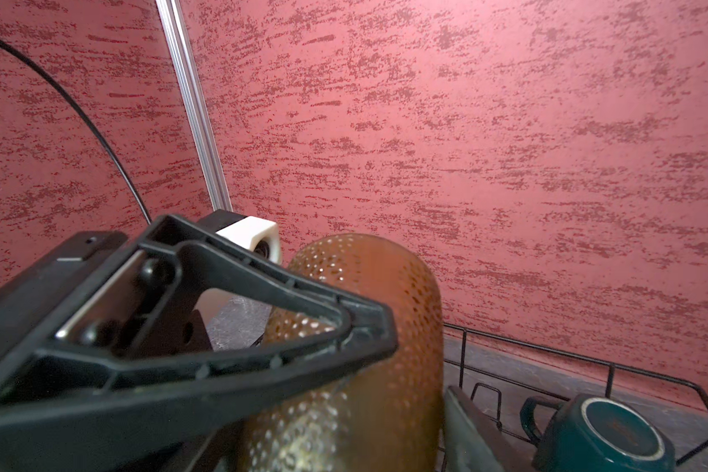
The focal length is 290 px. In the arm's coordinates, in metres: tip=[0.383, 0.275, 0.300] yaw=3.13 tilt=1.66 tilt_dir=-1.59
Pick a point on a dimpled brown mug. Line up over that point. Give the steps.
Dimpled brown mug: pixel (345, 443)
Where the gripper would land: (336, 404)
Offset right in the picture ≈ 0.004 m
Offset up in the picture ≈ -0.021 m
Picture right, in the arm's axes = (cos(yaw), sin(yaw)) = (cos(3.13), sin(3.13)) = (-1.000, 0.012)
Picture up, in the arm's axes = (-sin(yaw), cos(yaw)) = (-0.012, -1.000)
Move = offset right · picture right + offset up · picture up = 0.004 · (-1.000, 0.012) + (-0.021) · (-0.012, -1.000) = (-0.004, 0.021) m
Target = tip + move = (0.383, 0.275) + (-0.004, 0.021) = (0.379, 0.296) m
Length of the move = √((-0.004)² + 0.021²) = 0.021 m
Already lined up (within 0.02 m)? 0.021 ≥ 0.02, so no
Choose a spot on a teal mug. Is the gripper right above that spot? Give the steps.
Teal mug: pixel (605, 457)
Where the gripper would land: (336, 404)
Offset right in the picture ≈ 0.175 m
Offset up in the picture ≈ 0.067 m, after correcting for the viewing angle (in raw pixels, the point is below the landing spot)
Picture right, in the arm's axes = (cos(yaw), sin(yaw)) = (cos(3.13), sin(3.13)) = (-1.000, 0.012)
Picture up, in the arm's axes = (-sin(yaw), cos(yaw)) = (-0.012, -1.000)
Move = offset right · picture right + offset up · picture up = 0.175 · (-1.000, 0.012) + 0.067 · (-0.012, -1.000) = (-0.176, -0.065) m
Target = tip + move = (0.383, 0.275) + (-0.176, -0.065) = (0.207, 0.210) m
Length of the move = √((-0.176)² + (-0.065)²) = 0.188 m
Lined up (within 0.02 m)? 0.188 ≥ 0.02, so no
